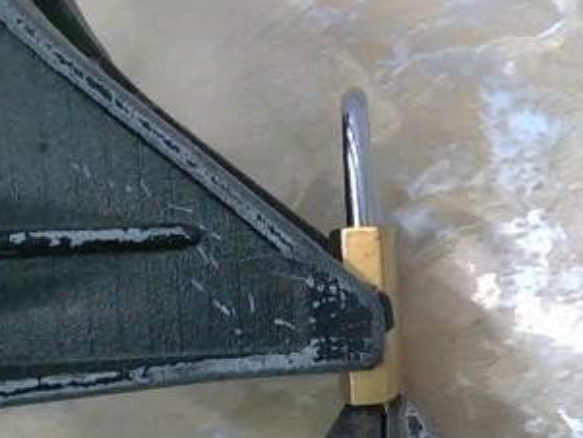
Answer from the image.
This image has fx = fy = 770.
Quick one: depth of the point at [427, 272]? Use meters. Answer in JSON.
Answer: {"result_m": 0.169}
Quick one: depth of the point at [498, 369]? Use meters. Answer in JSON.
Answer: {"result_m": 0.151}
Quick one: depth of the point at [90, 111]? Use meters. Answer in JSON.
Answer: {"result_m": 0.125}
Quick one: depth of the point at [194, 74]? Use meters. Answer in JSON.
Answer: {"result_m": 0.239}
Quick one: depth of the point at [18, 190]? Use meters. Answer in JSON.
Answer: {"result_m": 0.125}
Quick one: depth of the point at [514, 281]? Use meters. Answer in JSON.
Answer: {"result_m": 0.156}
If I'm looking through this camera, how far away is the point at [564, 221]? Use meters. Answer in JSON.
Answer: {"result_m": 0.156}
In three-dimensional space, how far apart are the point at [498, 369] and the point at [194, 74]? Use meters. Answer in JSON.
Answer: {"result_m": 0.134}
